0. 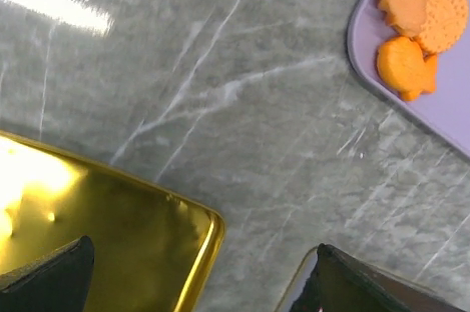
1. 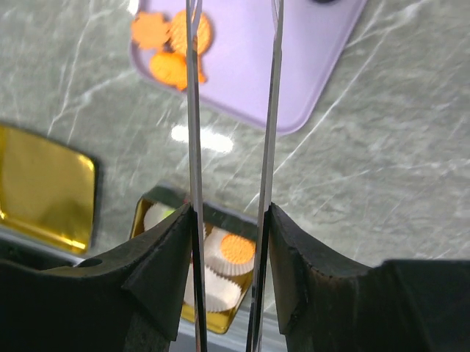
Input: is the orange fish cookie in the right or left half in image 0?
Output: right
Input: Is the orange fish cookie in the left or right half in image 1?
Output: left
